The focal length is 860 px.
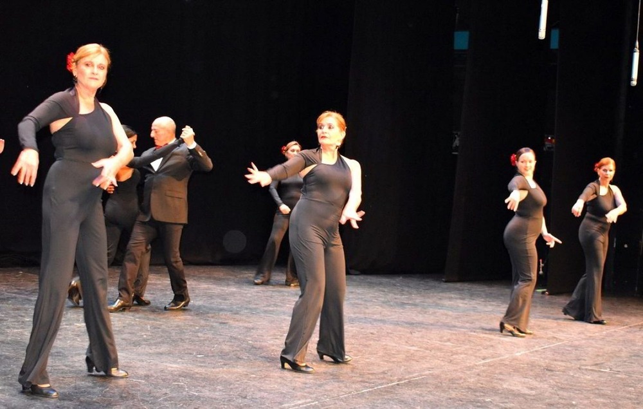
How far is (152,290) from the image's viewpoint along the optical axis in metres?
8.07

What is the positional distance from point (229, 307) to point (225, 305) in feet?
0.35

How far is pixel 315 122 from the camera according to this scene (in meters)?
11.5

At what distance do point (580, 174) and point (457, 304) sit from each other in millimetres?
2598

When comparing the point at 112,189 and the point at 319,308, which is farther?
the point at 112,189

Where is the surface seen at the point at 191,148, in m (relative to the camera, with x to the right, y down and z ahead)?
(-0.95, -0.41, 6.30)

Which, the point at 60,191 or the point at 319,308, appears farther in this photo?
the point at 319,308

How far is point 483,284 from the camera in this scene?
34.5ft

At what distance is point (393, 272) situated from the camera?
11055mm

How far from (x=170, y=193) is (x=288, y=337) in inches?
89.4

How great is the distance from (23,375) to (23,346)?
47.3 inches

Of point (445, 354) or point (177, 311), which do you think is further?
point (177, 311)

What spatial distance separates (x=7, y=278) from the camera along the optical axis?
8.22m

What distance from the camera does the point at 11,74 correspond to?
890 centimetres

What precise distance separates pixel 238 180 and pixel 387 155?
193 cm

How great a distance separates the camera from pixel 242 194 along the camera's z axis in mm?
11023

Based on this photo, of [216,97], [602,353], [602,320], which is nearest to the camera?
[602,353]

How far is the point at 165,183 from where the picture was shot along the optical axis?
22.3 ft

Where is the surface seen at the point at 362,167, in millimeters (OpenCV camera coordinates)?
(516, -471, 10797)

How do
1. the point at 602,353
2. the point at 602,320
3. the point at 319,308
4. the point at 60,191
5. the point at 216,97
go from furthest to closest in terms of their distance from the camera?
1. the point at 216,97
2. the point at 602,320
3. the point at 602,353
4. the point at 319,308
5. the point at 60,191

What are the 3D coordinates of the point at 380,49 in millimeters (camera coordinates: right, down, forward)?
(734, -1933, 10664)

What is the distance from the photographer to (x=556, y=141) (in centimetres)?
973

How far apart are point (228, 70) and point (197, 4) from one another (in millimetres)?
899
